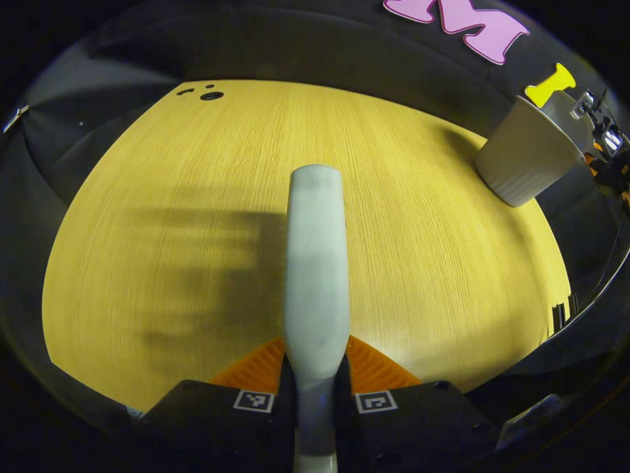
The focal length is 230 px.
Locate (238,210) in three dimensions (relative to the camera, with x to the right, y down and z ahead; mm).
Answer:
(-78, -30, 219)

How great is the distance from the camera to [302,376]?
0.296 feet

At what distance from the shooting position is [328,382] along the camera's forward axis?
8.9 centimetres

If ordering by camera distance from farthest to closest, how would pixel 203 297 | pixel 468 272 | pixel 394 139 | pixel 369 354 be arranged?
pixel 394 139
pixel 468 272
pixel 203 297
pixel 369 354

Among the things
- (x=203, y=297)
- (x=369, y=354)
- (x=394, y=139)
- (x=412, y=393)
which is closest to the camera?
(x=412, y=393)

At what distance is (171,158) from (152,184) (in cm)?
5.2

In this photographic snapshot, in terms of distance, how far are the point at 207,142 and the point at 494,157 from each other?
0.495 metres

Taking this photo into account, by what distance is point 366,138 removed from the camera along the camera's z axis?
12.85 inches

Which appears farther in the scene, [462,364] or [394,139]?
[394,139]

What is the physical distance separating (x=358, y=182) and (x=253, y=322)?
0.698ft

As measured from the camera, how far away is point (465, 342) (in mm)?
190

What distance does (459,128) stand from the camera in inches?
18.64

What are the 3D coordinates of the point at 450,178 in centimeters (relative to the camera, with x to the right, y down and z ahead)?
(23.2, -11.1, 32.6)

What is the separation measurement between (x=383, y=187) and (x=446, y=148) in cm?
24.9

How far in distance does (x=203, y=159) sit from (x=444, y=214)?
0.329 meters

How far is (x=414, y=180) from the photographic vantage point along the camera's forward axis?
0.980 feet

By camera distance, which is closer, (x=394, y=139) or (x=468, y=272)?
(x=468, y=272)

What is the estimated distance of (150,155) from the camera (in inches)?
9.15

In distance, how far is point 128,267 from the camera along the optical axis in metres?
0.165

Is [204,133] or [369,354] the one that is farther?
[204,133]

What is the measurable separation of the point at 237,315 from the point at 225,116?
326 mm

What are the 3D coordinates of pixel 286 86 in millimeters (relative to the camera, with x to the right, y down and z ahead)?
(-59, -366, 386)

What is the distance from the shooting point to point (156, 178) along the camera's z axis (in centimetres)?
21.8
